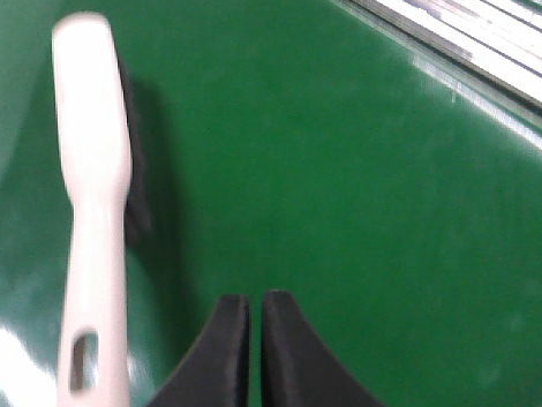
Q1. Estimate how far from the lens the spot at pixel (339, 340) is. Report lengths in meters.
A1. Approximately 0.290m.

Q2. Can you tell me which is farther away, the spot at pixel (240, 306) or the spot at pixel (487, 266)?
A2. The spot at pixel (487, 266) is further.

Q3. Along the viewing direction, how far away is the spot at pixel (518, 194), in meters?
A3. 0.334m.

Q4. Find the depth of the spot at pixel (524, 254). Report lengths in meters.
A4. It's roughly 0.312m from the lens.

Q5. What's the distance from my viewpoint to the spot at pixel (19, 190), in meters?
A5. 0.351m or so.

